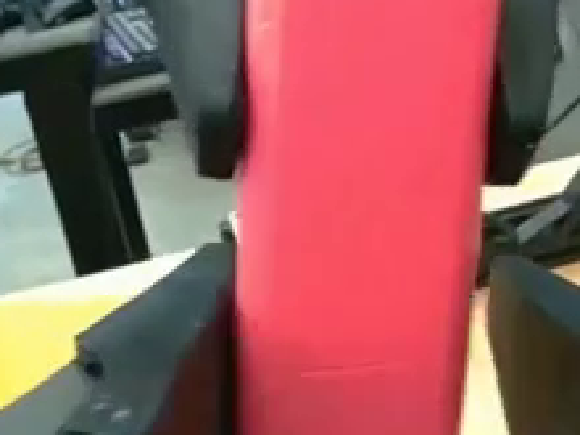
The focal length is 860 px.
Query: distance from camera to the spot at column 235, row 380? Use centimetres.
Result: about 9.7 centimetres
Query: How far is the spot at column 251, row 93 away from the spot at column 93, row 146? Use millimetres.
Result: about 1042 millimetres
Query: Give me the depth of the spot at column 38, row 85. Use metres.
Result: about 1.054 metres
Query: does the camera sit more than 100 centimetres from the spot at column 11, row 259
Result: yep
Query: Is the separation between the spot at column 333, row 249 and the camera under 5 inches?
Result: yep
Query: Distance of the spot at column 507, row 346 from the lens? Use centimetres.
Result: about 9.9 centimetres
